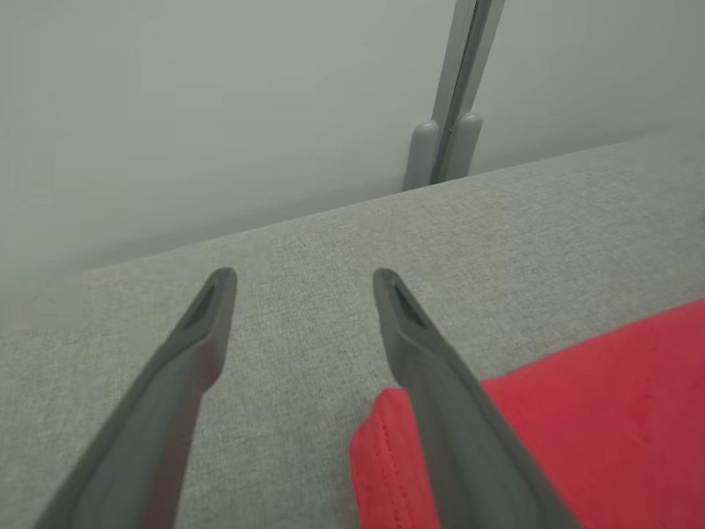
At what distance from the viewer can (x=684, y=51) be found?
53.3 cm

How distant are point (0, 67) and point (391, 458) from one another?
47.8cm

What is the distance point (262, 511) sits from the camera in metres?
0.132

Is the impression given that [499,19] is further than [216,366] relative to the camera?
Yes

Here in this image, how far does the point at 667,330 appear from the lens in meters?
0.178

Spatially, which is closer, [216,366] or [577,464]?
[216,366]

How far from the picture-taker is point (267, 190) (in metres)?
0.514

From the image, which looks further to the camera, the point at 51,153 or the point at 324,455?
the point at 51,153

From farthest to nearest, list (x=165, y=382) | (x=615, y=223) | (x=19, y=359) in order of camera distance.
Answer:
(x=615, y=223) > (x=19, y=359) > (x=165, y=382)

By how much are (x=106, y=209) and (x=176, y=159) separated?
13.1 centimetres

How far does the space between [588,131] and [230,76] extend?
0.574 meters

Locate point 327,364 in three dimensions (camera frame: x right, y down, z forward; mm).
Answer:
(-12, 47, 171)

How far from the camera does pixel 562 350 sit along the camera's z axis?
0.574ft

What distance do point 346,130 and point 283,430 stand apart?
41.2 centimetres

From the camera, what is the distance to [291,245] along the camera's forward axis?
229mm

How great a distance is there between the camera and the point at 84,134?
376 millimetres

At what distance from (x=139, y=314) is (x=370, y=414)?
13.8 centimetres

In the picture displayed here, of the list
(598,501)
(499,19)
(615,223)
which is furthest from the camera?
(499,19)

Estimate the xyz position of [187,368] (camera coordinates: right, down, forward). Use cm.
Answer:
(-3.3, 2.1, 6.9)

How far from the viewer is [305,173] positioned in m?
0.510

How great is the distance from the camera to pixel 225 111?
40.8cm

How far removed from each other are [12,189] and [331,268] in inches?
18.24

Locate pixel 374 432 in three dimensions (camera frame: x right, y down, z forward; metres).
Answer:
(0.008, 0.063, 0.137)
